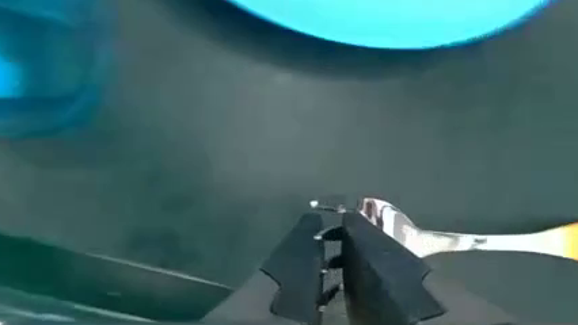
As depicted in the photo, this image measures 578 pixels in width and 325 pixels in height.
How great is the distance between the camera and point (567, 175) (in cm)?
20.8

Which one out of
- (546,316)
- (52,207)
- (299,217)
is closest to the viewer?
(52,207)

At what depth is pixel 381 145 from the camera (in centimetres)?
18.6

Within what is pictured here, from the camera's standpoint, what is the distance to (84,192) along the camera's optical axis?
0.515 feet

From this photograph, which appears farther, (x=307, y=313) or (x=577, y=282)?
(x=577, y=282)

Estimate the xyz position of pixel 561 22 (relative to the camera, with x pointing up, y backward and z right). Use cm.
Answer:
(6.9, -21.1, 13.3)

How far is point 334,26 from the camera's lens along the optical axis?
6.51 inches

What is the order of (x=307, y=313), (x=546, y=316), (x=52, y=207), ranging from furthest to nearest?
(x=546, y=316) > (x=52, y=207) > (x=307, y=313)

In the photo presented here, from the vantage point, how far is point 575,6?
0.21 m

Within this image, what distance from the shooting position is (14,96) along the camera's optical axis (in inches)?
6.00

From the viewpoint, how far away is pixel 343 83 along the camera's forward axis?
0.18 m

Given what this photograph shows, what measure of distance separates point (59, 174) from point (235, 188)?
6.3 centimetres

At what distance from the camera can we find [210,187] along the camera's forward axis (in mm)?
168

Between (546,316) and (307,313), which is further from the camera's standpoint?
(546,316)

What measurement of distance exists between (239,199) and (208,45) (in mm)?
61

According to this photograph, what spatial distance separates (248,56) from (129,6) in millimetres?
48

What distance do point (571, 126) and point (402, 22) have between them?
10.4 cm

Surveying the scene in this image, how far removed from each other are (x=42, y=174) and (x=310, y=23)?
109 millimetres

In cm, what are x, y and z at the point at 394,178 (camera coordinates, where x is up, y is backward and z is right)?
(-0.7, -18.6, 4.5)

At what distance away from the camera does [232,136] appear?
17.1 cm

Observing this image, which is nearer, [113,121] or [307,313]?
[307,313]

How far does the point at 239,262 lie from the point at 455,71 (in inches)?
4.96

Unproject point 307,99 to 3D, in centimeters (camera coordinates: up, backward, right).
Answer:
(2.6, -17.9, 0.7)
